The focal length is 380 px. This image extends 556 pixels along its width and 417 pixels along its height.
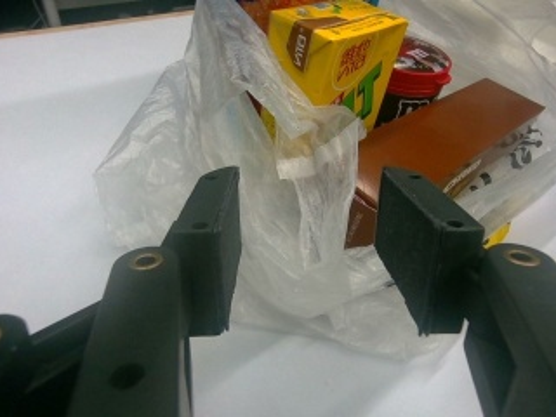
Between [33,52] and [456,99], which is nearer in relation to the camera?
[456,99]

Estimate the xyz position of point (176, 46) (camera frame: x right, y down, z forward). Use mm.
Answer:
(-104, -167, 387)

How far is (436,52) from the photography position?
0.249m

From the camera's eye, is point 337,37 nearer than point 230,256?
No

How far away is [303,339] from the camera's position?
0.178 m

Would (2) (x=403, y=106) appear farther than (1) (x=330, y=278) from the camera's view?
Yes

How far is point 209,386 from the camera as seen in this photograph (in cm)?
15.8

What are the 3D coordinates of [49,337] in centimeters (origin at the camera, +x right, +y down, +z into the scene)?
(-4.0, 2.2, 6.5)

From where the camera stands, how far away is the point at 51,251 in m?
0.198

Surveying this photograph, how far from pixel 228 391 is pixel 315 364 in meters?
0.040

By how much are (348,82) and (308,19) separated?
0.038 metres

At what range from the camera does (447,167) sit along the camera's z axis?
202 millimetres

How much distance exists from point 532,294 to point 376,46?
0.541 ft

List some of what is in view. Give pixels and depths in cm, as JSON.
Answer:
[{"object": "yellow carton", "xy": [339, 56], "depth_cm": 17.6}]

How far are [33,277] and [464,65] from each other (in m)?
0.325

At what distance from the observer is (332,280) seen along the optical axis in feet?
0.528

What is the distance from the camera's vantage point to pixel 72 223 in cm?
21.2

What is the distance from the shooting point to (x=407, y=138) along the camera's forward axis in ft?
0.702
